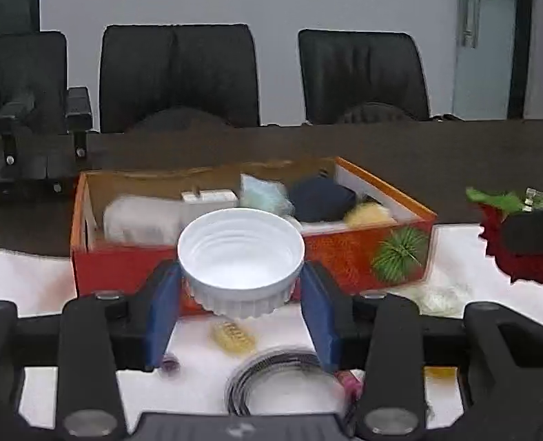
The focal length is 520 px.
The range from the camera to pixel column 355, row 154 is 0.927 meters.
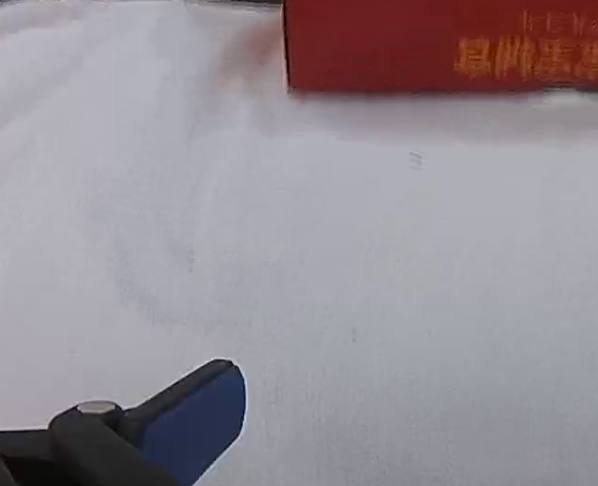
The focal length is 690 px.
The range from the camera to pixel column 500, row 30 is 0.321 meters.
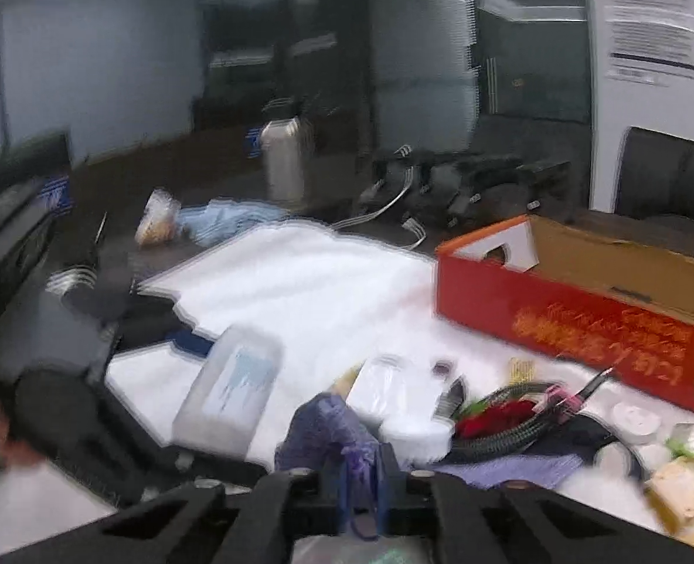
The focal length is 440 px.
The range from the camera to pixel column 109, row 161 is 1.588 meters.
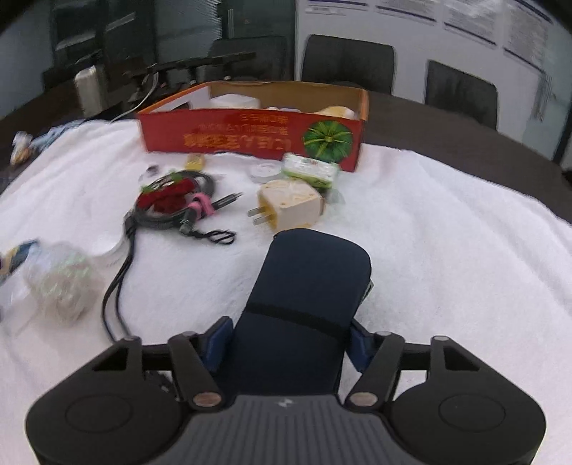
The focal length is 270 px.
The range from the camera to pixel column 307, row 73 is 1.131 meters.
